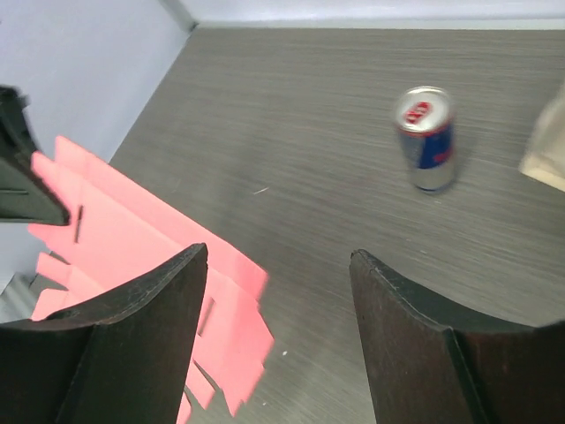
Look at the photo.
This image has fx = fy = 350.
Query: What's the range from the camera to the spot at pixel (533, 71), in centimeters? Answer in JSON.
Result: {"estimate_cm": 42.0}
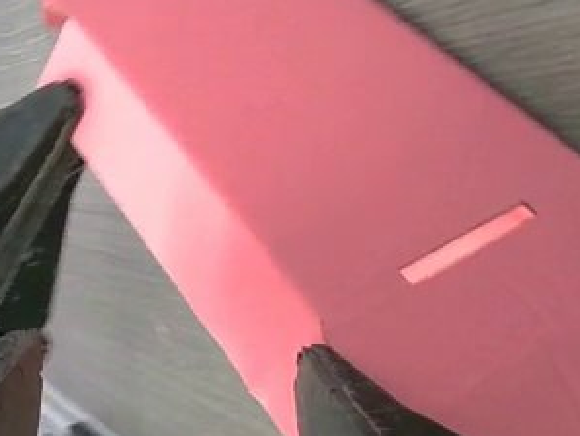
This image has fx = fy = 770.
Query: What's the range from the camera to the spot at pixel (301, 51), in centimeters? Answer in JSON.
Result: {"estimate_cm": 20.4}
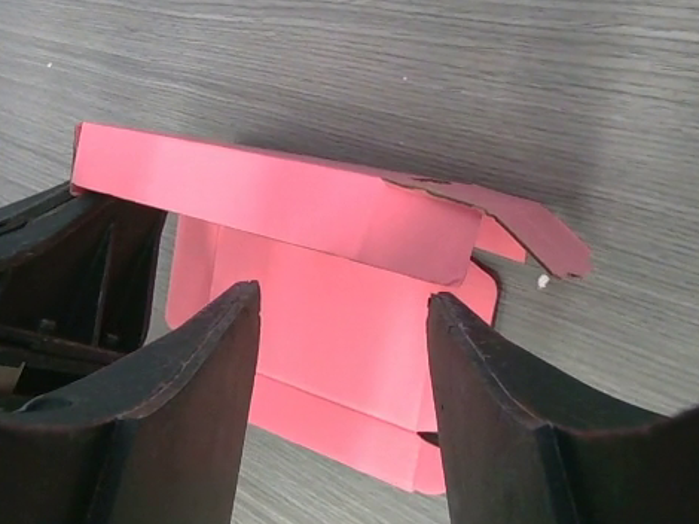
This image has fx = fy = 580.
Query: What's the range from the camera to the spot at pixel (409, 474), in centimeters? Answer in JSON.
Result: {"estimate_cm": 24.4}
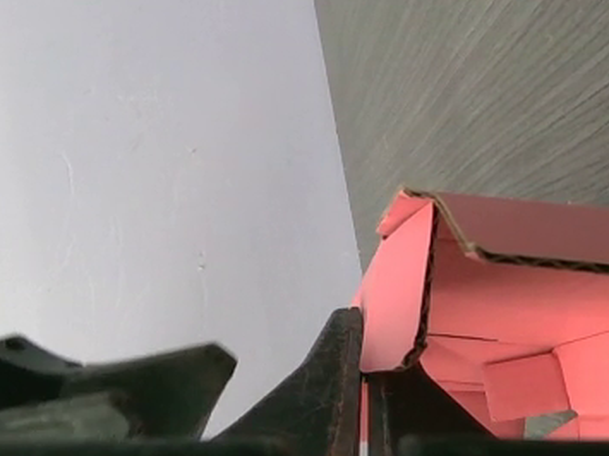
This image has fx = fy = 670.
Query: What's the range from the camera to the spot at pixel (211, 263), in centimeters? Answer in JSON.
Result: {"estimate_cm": 74.9}
